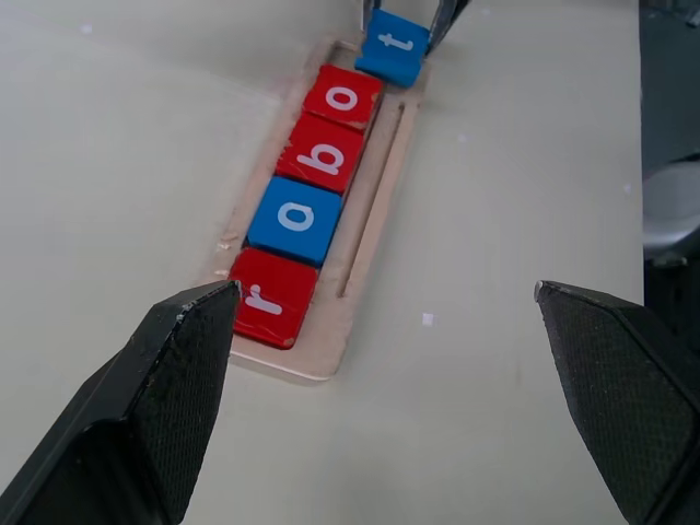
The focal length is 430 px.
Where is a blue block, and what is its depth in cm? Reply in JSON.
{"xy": [295, 219], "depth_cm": 17.3}
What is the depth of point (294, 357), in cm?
15.8
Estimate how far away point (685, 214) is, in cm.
35.4
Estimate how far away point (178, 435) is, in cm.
6.9
